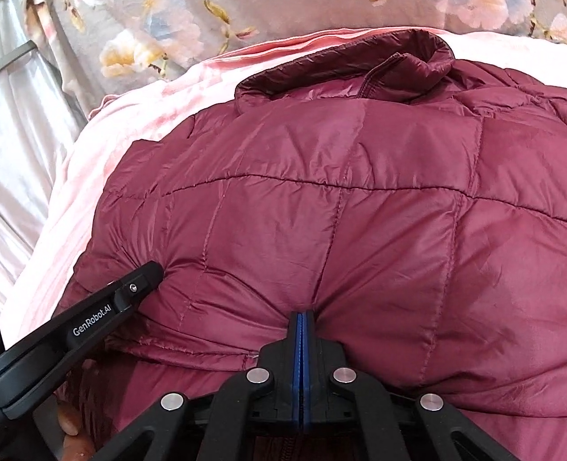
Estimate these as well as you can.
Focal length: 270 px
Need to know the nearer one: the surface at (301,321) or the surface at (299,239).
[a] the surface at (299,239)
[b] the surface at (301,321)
b
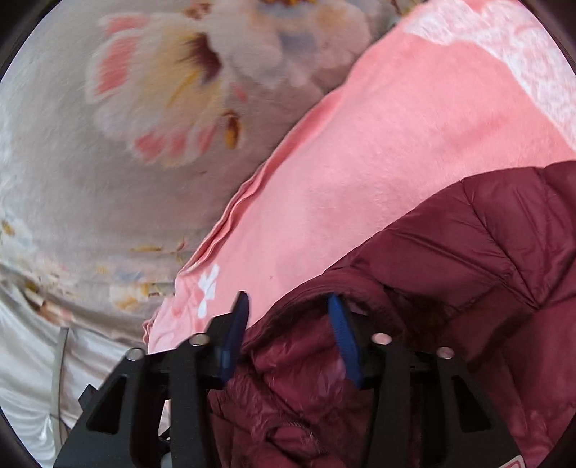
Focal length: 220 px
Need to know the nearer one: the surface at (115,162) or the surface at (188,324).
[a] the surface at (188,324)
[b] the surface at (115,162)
b
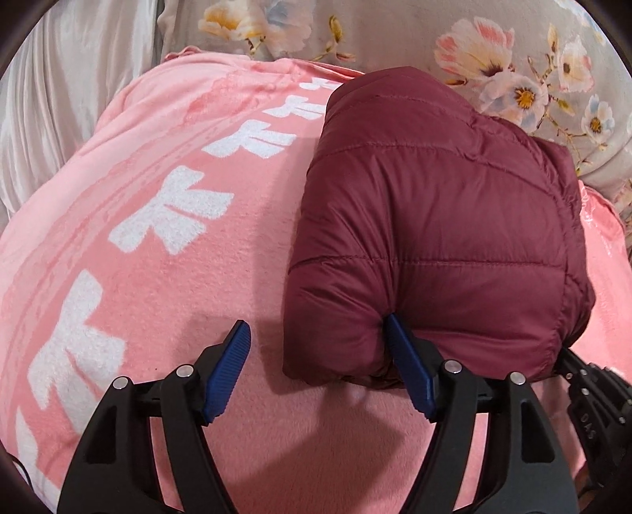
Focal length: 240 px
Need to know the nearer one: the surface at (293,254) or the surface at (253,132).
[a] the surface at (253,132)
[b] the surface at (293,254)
b
